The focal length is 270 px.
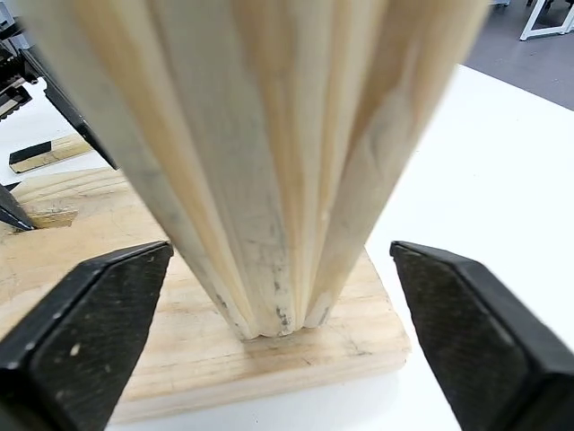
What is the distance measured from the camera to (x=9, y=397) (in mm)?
109
